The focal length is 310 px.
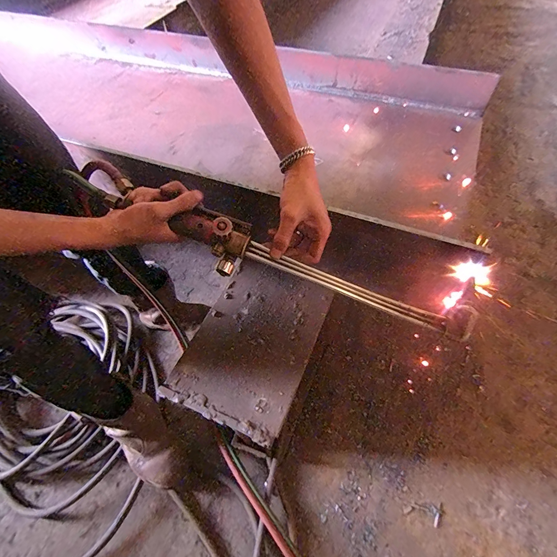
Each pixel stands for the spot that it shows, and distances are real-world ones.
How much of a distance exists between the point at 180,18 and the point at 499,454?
80.68 inches

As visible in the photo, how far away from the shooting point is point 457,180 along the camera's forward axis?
0.587 metres

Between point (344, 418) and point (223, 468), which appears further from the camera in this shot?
point (344, 418)

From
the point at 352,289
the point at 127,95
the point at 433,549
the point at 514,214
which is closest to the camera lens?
the point at 352,289

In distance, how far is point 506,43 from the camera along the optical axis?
2.045m

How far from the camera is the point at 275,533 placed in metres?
0.653

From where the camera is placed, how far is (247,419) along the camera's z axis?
1.515 feet

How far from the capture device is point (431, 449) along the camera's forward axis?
0.765 metres

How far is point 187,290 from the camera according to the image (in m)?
1.059

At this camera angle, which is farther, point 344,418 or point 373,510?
point 344,418

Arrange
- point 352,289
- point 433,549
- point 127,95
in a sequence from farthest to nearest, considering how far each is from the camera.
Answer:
point 127,95 → point 433,549 → point 352,289

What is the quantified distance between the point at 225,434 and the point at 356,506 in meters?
0.345

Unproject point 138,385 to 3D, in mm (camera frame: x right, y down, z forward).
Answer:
(-389, 298, 863)

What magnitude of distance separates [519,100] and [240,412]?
2.101 meters

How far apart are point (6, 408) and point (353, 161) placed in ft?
3.486

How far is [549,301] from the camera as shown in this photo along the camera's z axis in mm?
989

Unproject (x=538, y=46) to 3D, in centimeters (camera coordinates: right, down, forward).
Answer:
(166.7, -149.1, 199.3)

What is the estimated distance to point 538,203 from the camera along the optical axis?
1.221 meters

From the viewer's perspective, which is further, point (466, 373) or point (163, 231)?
point (466, 373)

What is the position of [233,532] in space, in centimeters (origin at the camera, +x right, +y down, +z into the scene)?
(-9.9, 56.2, 68.6)

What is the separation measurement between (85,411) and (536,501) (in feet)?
3.226

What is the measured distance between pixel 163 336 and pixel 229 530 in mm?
529

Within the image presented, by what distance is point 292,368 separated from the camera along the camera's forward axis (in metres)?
0.508
